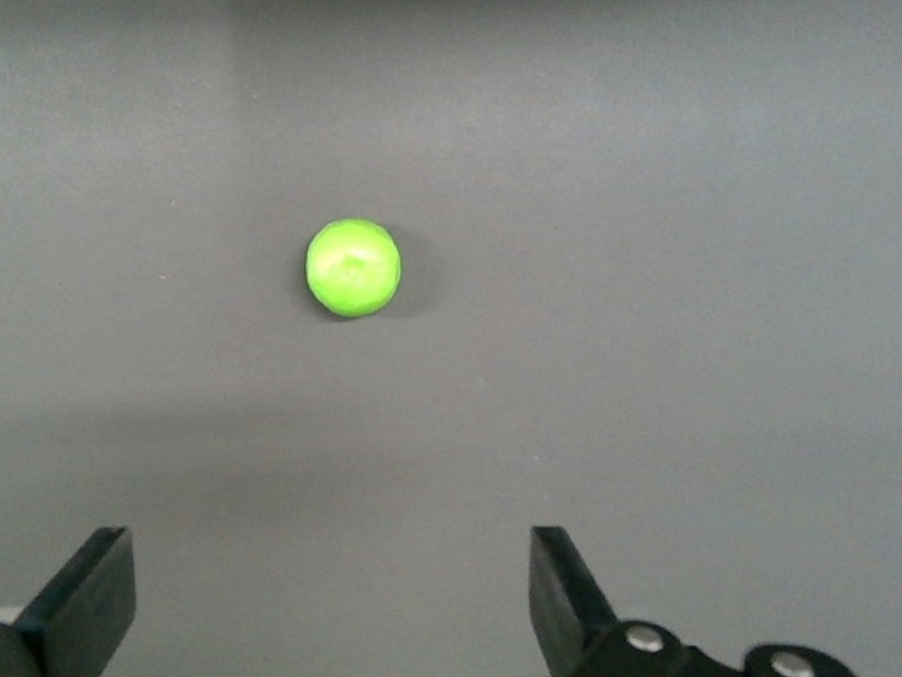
Does the apple surpass 4 cm in width? (yes/no)
Yes
